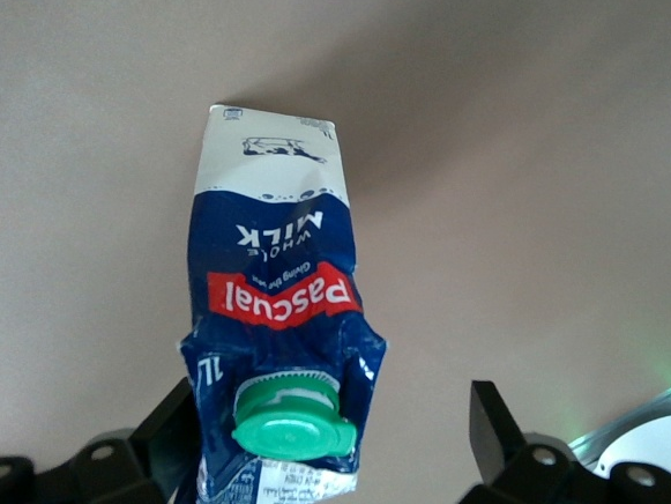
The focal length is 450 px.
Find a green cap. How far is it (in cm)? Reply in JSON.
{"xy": [285, 414], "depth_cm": 11.8}
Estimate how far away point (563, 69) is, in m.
0.281
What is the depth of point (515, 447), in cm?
11.3
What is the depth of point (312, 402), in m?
0.121
